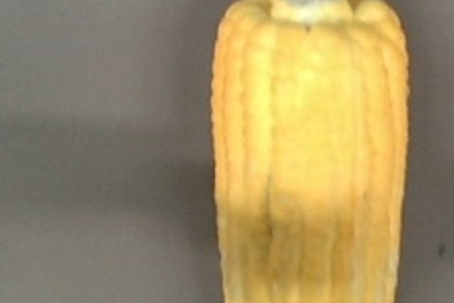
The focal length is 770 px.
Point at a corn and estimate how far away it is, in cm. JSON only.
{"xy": [311, 56], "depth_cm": 18.0}
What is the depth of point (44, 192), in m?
0.24
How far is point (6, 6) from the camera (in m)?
0.22
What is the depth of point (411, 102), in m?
0.23
